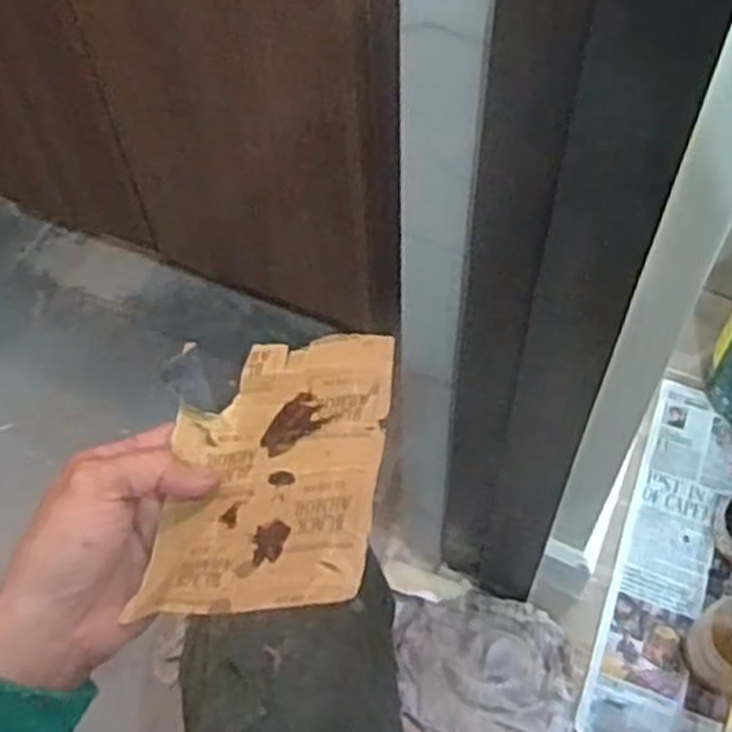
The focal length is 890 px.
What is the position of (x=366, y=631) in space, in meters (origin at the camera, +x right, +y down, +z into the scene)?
(0.001, 0.224, 0.777)

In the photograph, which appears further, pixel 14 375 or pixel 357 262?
pixel 14 375

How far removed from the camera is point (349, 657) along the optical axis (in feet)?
2.480

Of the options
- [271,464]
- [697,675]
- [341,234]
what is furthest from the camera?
[697,675]

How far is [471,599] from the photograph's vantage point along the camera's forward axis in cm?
99.1

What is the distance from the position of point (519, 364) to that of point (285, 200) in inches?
12.86

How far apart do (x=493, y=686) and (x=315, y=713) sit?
0.286 meters

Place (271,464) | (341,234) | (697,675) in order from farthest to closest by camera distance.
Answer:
(697,675), (341,234), (271,464)

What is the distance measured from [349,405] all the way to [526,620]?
618 millimetres

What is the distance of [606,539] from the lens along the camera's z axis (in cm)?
98.0

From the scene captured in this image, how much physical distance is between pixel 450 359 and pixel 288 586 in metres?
0.333

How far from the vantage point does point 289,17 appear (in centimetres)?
63.8

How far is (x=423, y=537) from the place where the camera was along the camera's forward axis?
105.4 centimetres

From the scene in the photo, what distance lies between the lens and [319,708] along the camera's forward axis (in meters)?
0.722

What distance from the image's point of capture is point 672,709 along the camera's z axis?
36.89 inches

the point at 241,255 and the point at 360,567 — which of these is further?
the point at 241,255

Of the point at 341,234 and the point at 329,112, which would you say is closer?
the point at 329,112

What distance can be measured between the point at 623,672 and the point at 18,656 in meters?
0.730

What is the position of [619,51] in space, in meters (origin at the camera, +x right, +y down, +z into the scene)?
(0.112, -0.139, 0.377)

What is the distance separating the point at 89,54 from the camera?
79.5 cm

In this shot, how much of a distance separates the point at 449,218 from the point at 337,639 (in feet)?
1.269

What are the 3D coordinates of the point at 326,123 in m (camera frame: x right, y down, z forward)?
(-0.032, -0.198, 0.713)

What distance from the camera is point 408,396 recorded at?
2.584 feet
